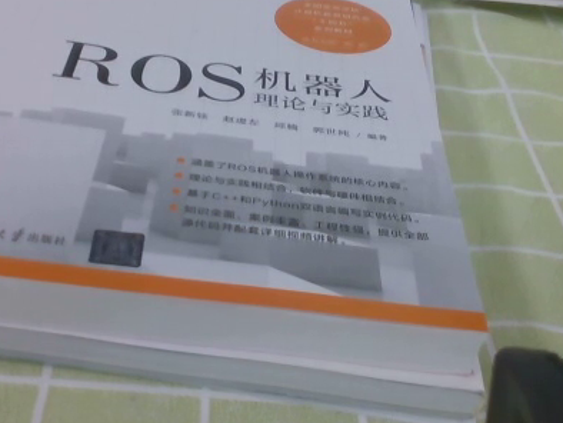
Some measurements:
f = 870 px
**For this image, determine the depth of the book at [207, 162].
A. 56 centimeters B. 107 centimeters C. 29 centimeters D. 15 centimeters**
C.

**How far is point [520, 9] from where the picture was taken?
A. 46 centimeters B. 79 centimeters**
A.

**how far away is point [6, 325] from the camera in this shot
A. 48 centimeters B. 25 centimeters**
B.

